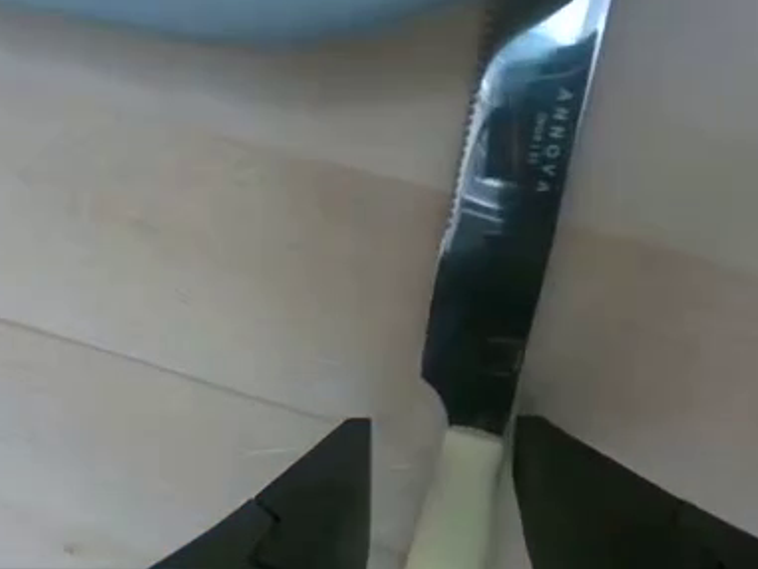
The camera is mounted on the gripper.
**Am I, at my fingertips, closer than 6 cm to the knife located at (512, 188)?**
Yes

